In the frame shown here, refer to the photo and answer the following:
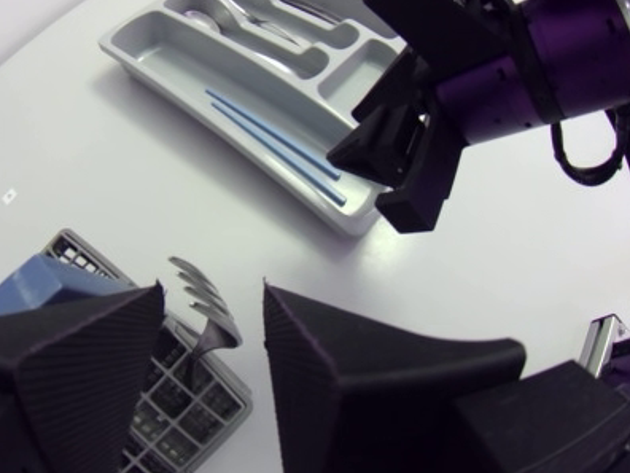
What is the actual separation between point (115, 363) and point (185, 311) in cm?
22.3

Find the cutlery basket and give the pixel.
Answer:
(164, 406)

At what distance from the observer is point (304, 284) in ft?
0.995

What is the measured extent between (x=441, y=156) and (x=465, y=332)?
0.696 feet

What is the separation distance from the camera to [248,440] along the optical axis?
0.828ft

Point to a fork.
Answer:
(201, 290)

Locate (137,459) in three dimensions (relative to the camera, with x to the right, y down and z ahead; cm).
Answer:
(-8.0, 11.5, 14.0)

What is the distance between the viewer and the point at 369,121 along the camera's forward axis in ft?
0.595

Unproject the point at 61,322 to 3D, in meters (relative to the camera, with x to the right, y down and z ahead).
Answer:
(-0.046, 0.018, 0.054)

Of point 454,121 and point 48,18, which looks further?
point 48,18

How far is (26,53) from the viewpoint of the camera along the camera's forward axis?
1.214 feet

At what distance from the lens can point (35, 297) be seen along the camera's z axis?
3.11 inches

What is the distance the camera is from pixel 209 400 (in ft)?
0.515

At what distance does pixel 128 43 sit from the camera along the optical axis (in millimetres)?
343

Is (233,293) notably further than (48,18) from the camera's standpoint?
No

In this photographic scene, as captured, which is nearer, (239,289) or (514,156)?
(239,289)

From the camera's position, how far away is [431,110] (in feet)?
0.506

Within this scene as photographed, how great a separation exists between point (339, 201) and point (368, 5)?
0.208 m

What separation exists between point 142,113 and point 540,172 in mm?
478
